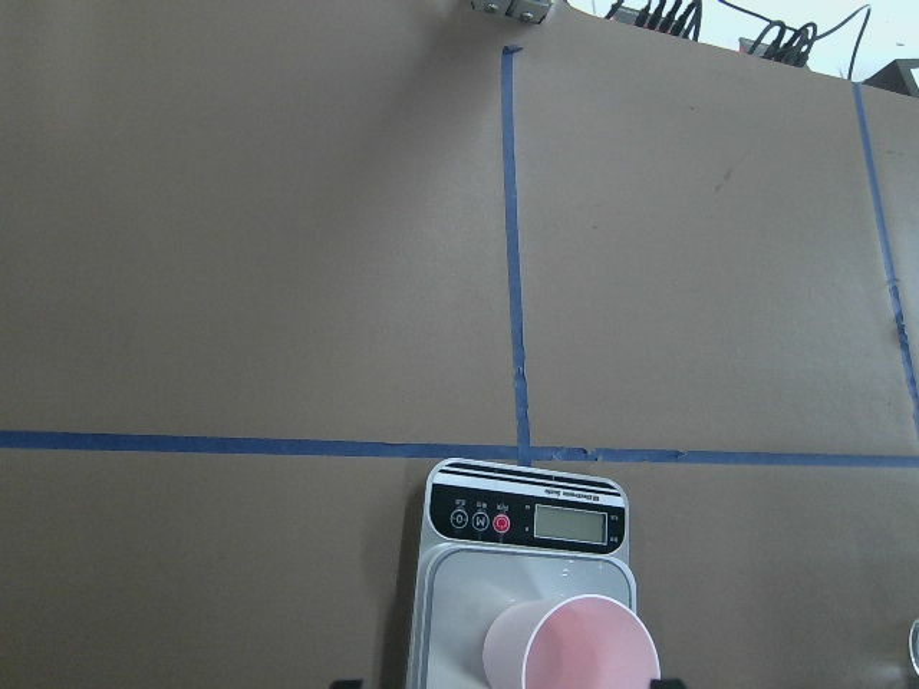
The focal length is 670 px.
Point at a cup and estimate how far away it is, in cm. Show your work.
Position in the image: (582, 642)
Edge pixels: (486, 641), (652, 641)
Size in the image = 652 − 486 = 166 px
Real size ≈ 9.4 cm
Depth = focal length × real size / size in the image = 670 × 9.4 / 166 = 37.9 cm
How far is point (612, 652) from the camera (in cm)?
37.1
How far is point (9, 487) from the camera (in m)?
0.375
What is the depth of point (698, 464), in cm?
52.0
